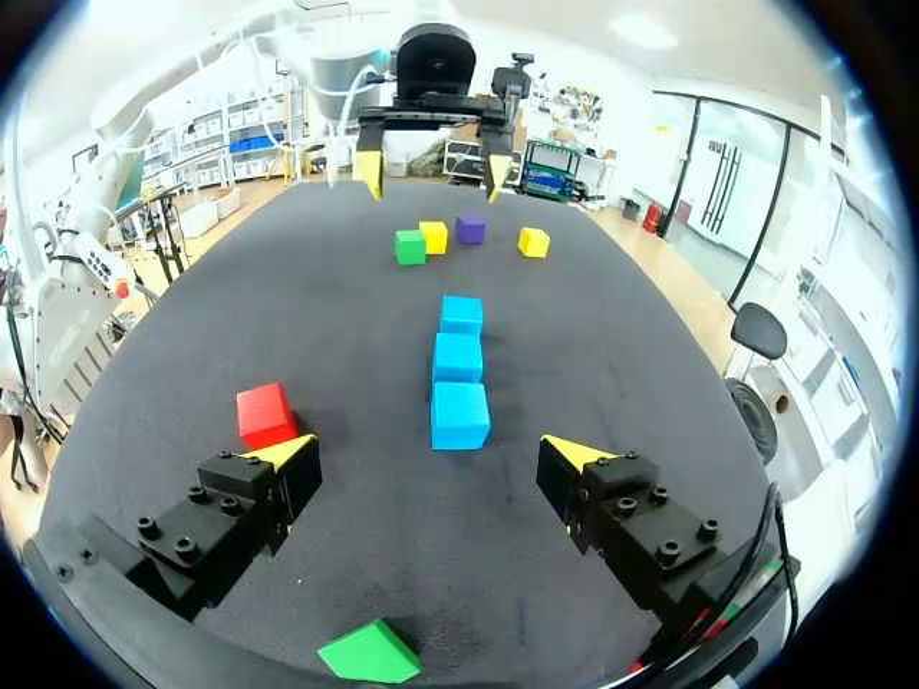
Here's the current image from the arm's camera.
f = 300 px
Any idea how wide the blue cube @ [461, 422] is (centimeters)? Digits only.

3.1

need distance the red cube @ [263, 409] to the yellow cube @ [432, 228]
Use centimeters. Digits only.

27.6

